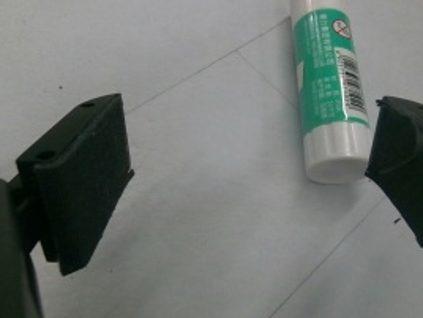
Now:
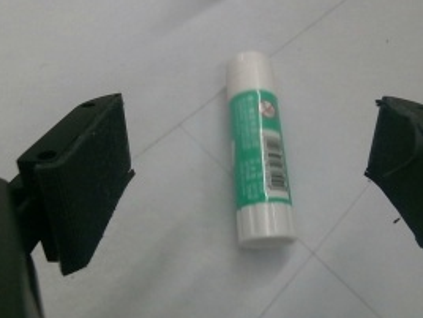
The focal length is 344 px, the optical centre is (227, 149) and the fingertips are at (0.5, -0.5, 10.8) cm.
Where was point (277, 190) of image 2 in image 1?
[356, 110]
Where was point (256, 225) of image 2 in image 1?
[333, 145]
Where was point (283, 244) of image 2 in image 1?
[355, 178]
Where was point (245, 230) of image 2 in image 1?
[318, 152]
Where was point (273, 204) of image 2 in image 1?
[353, 124]
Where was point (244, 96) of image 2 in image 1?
[315, 15]
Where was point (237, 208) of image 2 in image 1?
[305, 133]
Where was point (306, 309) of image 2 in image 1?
[381, 253]
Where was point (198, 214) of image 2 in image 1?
[257, 142]
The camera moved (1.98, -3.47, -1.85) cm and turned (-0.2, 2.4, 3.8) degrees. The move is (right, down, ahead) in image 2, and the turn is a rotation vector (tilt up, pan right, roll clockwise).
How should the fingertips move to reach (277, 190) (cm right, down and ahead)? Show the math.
Same point in image 1: (356, 110)
Lens distortion: small
Without the rotation = (356, 110) rotated by (0.2, -2.4, -3.8) degrees = (337, 101)
Parallax in y = 101 - 190 = -89 px
Pixels from centre = 101 - 149 = -48 px
Depth = (focal length × move down - pixels from centre × move ahead) / parallax = (344 × (-3.47) - (-48) × (-1.85)) / (-89) = (-1193.68 - 88.8) / (-89) = -1282.48 / (-89) = 14.4 cm
Right of the camera = (x - centre x) × depth / focal length = (277 - 227) × 14.4 / 344 = 2.1 cm
Down from the camera = (y - centre y) × depth / focal length = (190 - 149) × 14.4 / 344 = 1.7 cm
From the fingertips = (right, down, depth) - fingertips = (2.1, 1.7, 14.4) - (0.5, -0.5, 10.8) = (1.6, 2.2, 3.6) cm
Between the fingers? no
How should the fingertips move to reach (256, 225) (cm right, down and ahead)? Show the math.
Same point in image 1: (333, 145)
Lens distortion: small
Without the rotation = (333, 145) rotated by (0.2, -2.4, -3.8) degrees = (317, 137)
Parallax in y = 137 - 225 = -88 px
Pixels from centre = 137 - 149 = -12 px
Depth = (focal length × move down - pixels from centre × move ahead) / parallax = (344 × (-3.47) - (-12) × (-1.85)) / (-88) = (-1193.68 - 22.2) / (-88) = -1215.88 / (-88) = 13.8 cm
Right of the camera = (x - centre x) × depth / focal length = (256 - 227) × 13.8 / 344 = 1.2 cm
Down from the camera = (y - centre y) × depth / focal length = (225 - 149) × 13.8 / 344 = 3.0 cm
From the fingertips = (right, down, depth) - fingertips = (1.2, 3.0, 13.8) - (0.5, -0.5, 10.8) = (0.7, 3.5, 3.0) cm
Between the fingers? no
